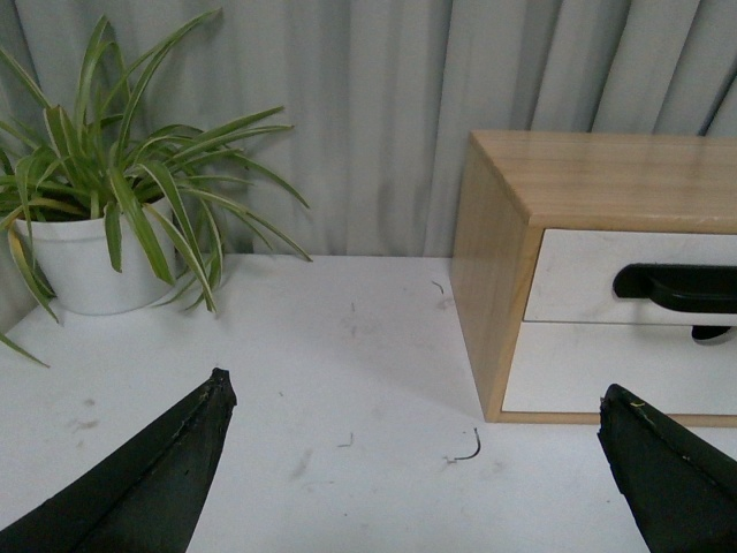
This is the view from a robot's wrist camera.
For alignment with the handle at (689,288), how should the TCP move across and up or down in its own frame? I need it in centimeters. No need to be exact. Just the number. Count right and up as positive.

22, -10

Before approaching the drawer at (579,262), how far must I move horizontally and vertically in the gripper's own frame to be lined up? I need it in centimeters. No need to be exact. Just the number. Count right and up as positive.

15, -8

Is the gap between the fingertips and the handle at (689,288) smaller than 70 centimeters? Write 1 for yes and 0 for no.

1

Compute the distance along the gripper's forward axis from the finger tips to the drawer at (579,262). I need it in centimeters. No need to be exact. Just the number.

22

